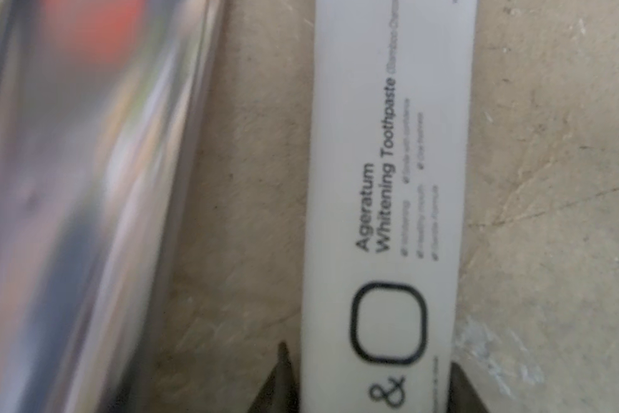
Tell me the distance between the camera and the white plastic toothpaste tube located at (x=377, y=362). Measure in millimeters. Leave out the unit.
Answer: 76
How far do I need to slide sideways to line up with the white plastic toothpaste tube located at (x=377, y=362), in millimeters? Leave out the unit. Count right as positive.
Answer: +1
